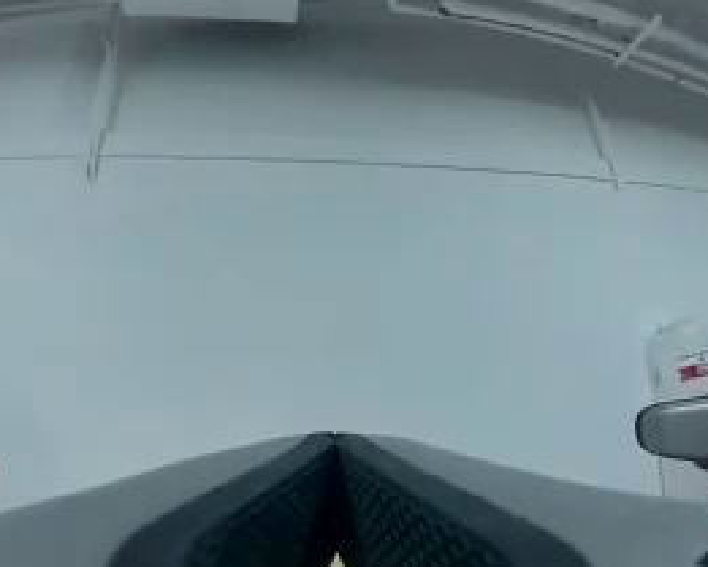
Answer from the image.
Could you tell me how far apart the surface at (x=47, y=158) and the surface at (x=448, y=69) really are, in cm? 215.1 cm
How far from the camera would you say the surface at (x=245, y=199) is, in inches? 65.0 in
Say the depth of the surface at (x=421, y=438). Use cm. 149.9 cm
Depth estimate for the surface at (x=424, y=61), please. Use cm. 212.1 cm
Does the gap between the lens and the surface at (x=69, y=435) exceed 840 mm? yes
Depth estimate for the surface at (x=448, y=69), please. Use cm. 213.4 cm
